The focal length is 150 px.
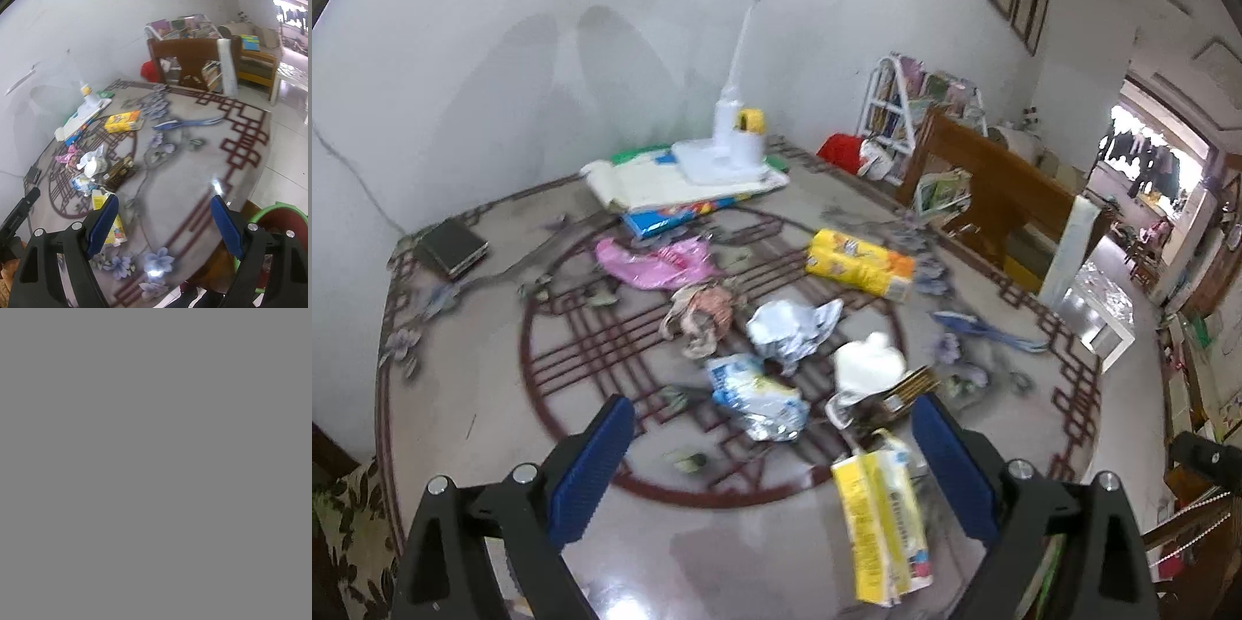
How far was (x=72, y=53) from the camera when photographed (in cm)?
58.6

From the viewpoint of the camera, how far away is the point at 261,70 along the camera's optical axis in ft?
3.689

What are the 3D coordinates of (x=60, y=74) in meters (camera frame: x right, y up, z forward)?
(-0.536, 0.450, 0.606)

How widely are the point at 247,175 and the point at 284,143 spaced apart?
1194mm

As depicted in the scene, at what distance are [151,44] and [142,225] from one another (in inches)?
26.87

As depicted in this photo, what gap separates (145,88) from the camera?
635 mm

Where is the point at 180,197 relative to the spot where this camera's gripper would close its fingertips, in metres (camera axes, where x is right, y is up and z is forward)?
(0.044, -0.049, 0.162)

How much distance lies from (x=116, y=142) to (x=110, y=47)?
72.5 cm

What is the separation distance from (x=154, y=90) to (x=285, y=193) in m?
1.137

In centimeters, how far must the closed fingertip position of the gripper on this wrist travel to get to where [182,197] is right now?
17.4

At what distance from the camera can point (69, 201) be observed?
1.288 ft

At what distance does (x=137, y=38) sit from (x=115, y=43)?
194 millimetres

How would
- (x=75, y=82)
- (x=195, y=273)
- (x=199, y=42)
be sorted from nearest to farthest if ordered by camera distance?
(x=195, y=273)
(x=199, y=42)
(x=75, y=82)

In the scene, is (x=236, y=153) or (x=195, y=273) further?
(x=236, y=153)

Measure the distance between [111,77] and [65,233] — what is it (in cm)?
98.9

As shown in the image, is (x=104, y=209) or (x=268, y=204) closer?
(x=104, y=209)

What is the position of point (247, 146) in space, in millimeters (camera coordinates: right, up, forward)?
(223, 21, 298)

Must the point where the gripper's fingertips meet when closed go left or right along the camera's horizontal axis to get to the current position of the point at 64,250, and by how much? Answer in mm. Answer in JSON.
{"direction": "left", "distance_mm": 58}

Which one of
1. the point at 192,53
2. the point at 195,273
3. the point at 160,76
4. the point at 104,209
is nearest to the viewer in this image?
the point at 104,209

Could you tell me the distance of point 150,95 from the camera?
1.884 feet

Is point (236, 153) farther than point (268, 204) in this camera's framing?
No

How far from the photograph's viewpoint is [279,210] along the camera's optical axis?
25.5cm

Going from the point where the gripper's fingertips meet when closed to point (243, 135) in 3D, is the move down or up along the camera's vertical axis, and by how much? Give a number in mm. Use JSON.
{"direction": "up", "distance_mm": 91}

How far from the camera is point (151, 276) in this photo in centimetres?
20.8

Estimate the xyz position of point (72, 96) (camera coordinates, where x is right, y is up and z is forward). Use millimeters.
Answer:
(-489, 346, 727)

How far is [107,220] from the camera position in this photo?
0.093m

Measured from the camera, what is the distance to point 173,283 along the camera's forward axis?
192mm
